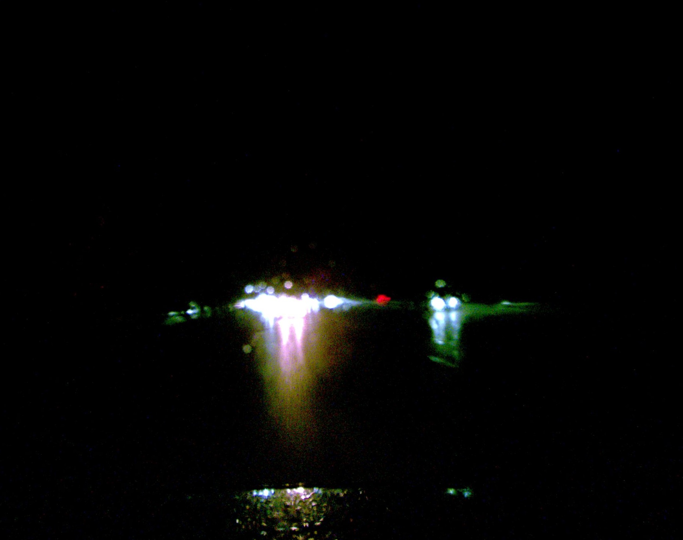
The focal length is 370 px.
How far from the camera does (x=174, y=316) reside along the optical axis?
2192cm

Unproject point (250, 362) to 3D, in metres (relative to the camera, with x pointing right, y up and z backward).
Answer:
(-2.43, -2.47, -9.53)

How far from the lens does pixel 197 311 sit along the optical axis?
2992 cm

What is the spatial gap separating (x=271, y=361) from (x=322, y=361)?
1404 mm

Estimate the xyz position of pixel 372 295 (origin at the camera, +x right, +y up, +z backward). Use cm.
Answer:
(24, -20, -289)

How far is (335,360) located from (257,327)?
13.0m

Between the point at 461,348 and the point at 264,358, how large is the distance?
18.4 ft

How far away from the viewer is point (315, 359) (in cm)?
975

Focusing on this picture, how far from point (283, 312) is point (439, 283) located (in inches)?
1157

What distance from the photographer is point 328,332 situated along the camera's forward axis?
1635cm

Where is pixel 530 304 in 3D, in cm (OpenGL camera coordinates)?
(1255, -235, -2548)

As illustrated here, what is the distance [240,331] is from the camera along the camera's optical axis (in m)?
19.6

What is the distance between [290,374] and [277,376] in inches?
10.6

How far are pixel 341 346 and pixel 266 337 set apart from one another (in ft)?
16.1

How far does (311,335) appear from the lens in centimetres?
1563

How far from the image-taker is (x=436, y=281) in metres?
2.90

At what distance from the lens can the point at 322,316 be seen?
28816 mm

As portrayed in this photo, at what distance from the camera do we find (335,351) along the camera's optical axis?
10.8m
